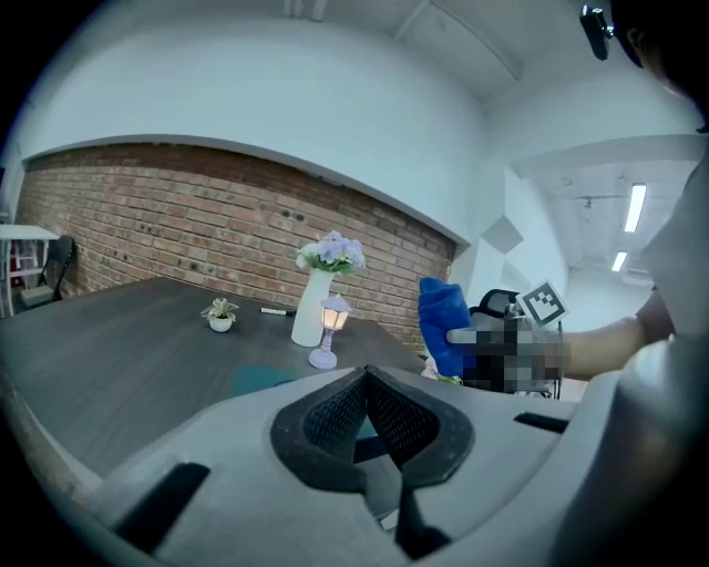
### For this image, determine the depth of point (x=408, y=428).
65 mm

### how far apart point (x=411, y=426) and point (x=408, y=428)
3 mm

### how about point (x=307, y=225), is it farther than 500 mm from the camera
Write 1 for yes and 0 for no.
1

